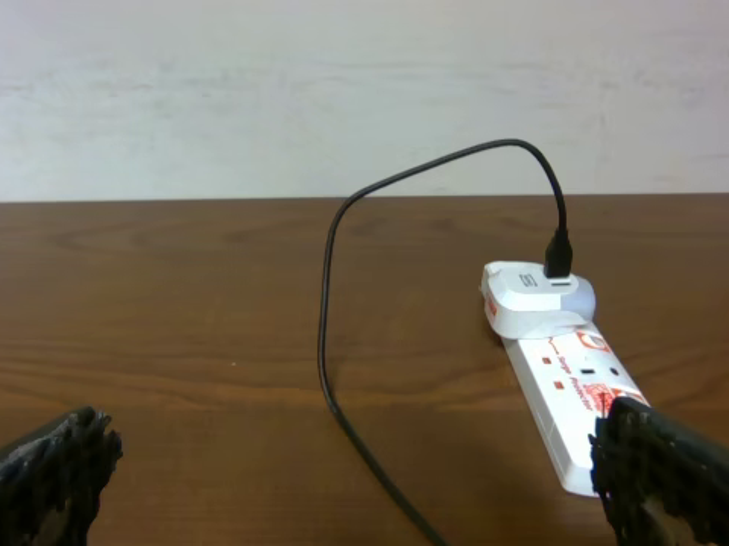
Need to know if the surface at [394, 343] is further from the camera than the surface at [189, 251].
[1] No
[2] Yes
[1]
From this vantage point, how far off is the surface at [263, 493]?
[1] 26.5 centimetres
[2] 15.4 centimetres
[3] 9.0 centimetres
[4] 45.6 centimetres
[1]
I need the actual distance from the surface at [719, 470] to the surface at [580, 235], not the on-screen one.
[1] 80.5 centimetres
[2] 47.5 centimetres
[2]
From where the camera sits, does the surface at [269, 325] lie nearer than the surface at [580, 235]?
[1] Yes
[2] No
[1]
Assess if the surface at [719, 470] is at a larger distance from the camera than the surface at [301, 188].
[1] No
[2] Yes
[1]
Between the surface at [301, 188] and the surface at [394, 343], what's the distance?
[1] 18.1 centimetres
[2] 30.1 centimetres
[3] 10.9 centimetres
[2]
How far do you reckon the surface at [269, 325] is from the surface at [189, 251]?
[1] 16.3 centimetres
[2] 8.8 centimetres
[3] 30.3 centimetres
[1]
